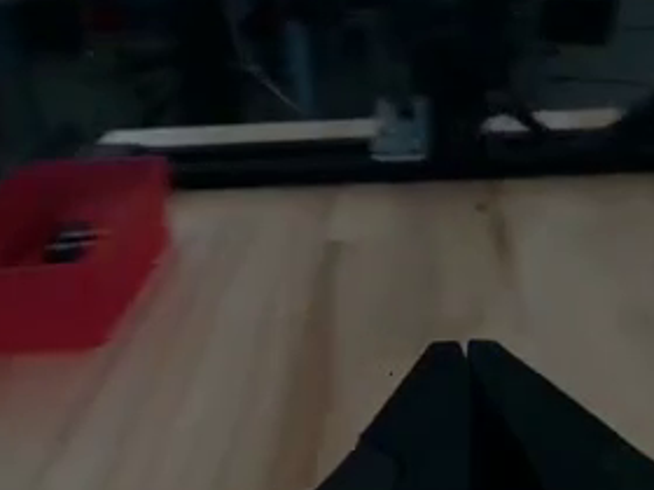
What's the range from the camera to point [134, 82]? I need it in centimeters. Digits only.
370.8
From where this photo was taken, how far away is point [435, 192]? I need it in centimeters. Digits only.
68.3
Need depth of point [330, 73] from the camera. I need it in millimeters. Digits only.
3327
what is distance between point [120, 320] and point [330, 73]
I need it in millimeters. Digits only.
2905
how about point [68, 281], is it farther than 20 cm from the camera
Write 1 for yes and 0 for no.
1
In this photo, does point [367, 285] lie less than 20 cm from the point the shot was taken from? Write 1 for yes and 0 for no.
0
